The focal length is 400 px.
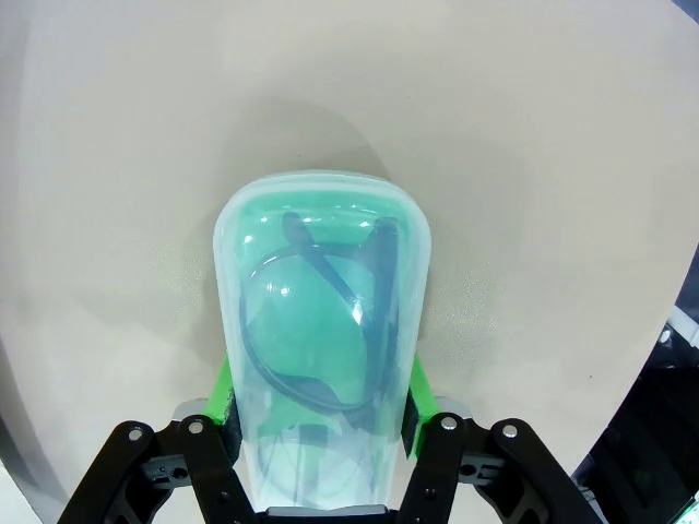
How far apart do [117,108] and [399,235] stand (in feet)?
0.334

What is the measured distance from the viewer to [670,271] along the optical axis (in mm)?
150

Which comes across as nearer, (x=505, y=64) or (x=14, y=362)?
(x=505, y=64)

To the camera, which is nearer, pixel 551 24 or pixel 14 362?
pixel 551 24

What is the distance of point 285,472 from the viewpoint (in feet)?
0.410

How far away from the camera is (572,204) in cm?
13.3

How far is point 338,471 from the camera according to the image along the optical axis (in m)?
0.127

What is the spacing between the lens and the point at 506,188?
129mm

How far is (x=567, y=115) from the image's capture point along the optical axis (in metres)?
0.119

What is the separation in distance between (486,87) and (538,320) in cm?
9.6

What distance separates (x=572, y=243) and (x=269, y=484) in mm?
148

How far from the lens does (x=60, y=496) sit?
199 mm

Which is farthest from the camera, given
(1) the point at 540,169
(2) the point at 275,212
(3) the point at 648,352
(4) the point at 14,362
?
(3) the point at 648,352

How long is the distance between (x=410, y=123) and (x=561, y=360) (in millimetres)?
128

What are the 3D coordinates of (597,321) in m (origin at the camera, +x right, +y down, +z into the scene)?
(0.115, 0.024, 0.157)

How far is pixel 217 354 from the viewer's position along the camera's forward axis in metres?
0.150

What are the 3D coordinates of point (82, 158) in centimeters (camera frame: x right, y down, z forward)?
(-9.5, -4.0, 11.4)

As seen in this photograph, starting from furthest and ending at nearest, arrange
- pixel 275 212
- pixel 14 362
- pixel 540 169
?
1. pixel 14 362
2. pixel 540 169
3. pixel 275 212

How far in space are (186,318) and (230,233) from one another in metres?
0.057

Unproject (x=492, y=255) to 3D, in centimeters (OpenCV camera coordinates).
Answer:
(5.2, -0.5, 14.0)

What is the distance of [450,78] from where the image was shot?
0.113 metres

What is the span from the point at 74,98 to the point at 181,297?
0.278ft

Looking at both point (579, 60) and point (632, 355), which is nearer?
point (579, 60)
